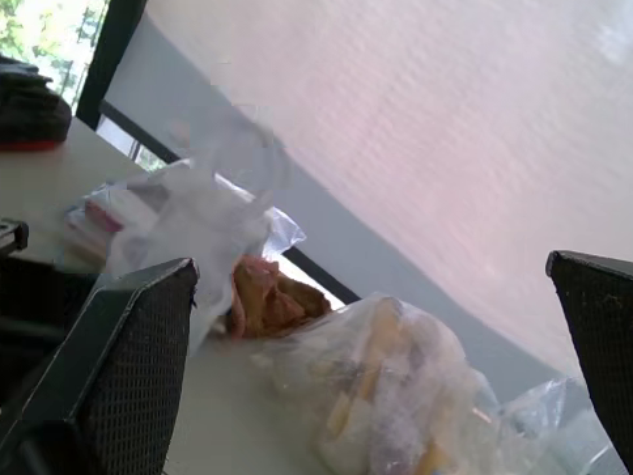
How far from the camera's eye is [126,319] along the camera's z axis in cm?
7.1

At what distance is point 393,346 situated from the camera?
23.91 inches

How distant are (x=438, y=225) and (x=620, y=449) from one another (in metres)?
0.83

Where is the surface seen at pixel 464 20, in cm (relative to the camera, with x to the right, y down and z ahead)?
(23.0, -33.7, 81.0)

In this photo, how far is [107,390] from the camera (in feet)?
0.21

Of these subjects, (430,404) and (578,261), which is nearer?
(578,261)

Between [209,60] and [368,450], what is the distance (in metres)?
0.81

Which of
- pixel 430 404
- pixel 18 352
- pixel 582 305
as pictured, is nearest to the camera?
pixel 582 305

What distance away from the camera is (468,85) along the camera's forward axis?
2.716 ft

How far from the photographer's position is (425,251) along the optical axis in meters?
0.91

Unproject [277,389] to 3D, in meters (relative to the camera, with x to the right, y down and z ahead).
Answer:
(-0.041, 0.162, 0.546)

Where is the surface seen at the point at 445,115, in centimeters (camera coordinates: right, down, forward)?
(21.1, -19.9, 85.3)

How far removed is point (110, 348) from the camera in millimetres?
66

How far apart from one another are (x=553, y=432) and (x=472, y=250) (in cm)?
36.0

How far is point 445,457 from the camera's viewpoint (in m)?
0.52

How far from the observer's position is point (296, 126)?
3.169ft

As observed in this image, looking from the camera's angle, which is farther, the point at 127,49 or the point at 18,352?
the point at 127,49

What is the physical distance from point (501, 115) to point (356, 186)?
26.9 cm

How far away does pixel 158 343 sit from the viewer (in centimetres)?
8.1

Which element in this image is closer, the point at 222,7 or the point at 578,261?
the point at 578,261

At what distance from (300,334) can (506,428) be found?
0.837ft

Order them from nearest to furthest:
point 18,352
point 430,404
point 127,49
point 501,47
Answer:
point 18,352
point 430,404
point 501,47
point 127,49

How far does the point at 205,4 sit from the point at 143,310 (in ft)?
3.42
